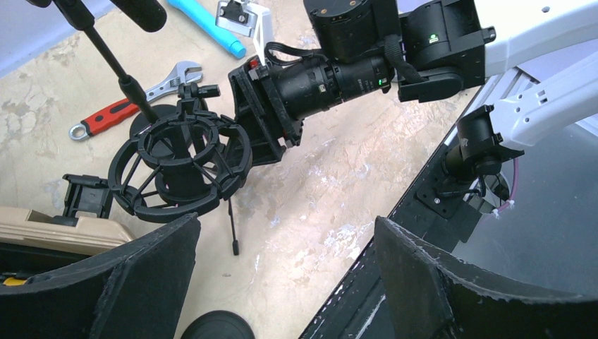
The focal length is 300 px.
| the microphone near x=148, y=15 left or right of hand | left |
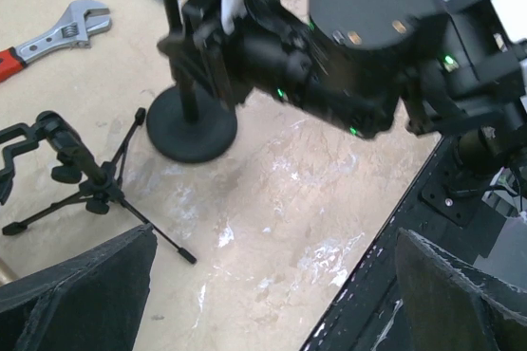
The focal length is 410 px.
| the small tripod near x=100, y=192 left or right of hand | left |
